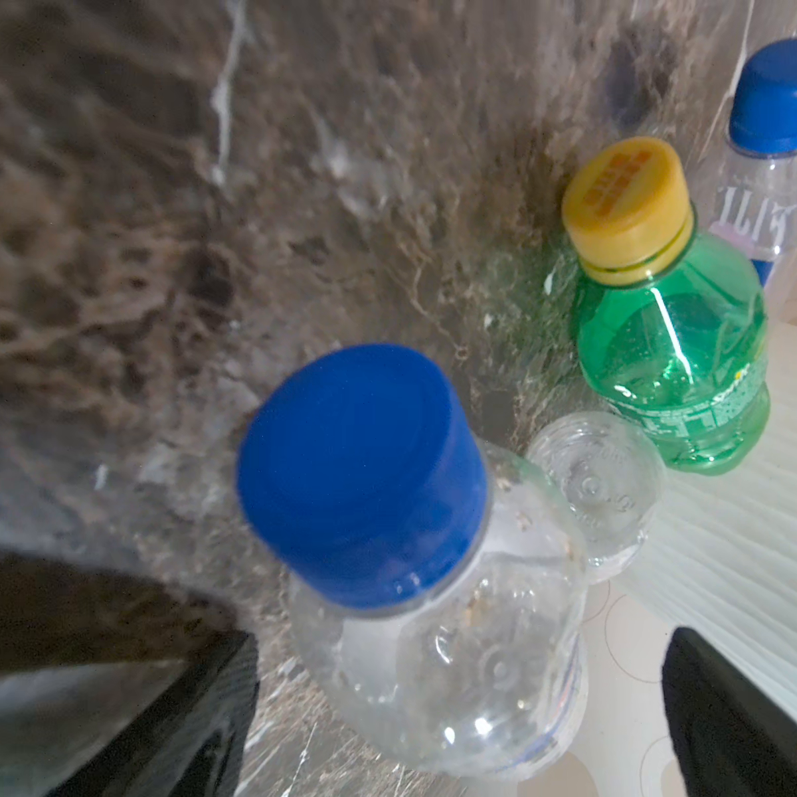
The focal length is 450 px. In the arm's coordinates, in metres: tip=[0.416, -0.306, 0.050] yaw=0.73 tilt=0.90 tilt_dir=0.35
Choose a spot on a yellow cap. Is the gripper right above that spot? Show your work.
Yellow cap: pixel (627, 203)
Going straight down, the gripper lands at: (452, 656)
Error right in the image ≈ 0.086 m
Error up in the image ≈ 0.059 m
Image right, in the arm's axes = (cos(yaw), sin(yaw)) = (cos(0.73), sin(0.73)) = (0.745, 0.667)
Image up, in the arm's axes = (-sin(yaw), cos(yaw)) = (-0.667, 0.745)
Move = error right * image right + error up * image up = 0.086 * (0.745, 0.667) + 0.059 * (-0.667, 0.745) = (0.025, 0.101) m
Target = tip + move = (0.416, -0.306) + (0.025, 0.101) = (0.441, -0.205) m
Length of the move = sqrt(0.025^2 + 0.101^2) = 0.104 m
Lined up (within 0.02 m)? 0.104 >= 0.02, so no
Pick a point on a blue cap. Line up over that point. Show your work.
Blue cap: pixel (795, 73)
Going straight down, the gripper lands at: (452, 656)
Error right in the image ≈ 0.179 m
Error up in the image ≈ 0.074 m
Image right, in the arm's axes = (cos(yaw), sin(yaw)) = (cos(0.73), sin(0.73)) = (0.745, 0.667)
Image up, in the arm's axes = (-sin(yaw), cos(yaw)) = (-0.667, 0.745)
Move = error right * image right + error up * image up = 0.179 * (0.745, 0.667) + 0.074 * (-0.667, 0.745) = (0.084, 0.175) m
Target = tip + move = (0.416, -0.306) + (0.084, 0.175) = (0.500, -0.131) m
Length of the move = sqrt(0.084^2 + 0.175^2) = 0.194 m
Already lined up (within 0.02 m)? 0.194 >= 0.02, so no
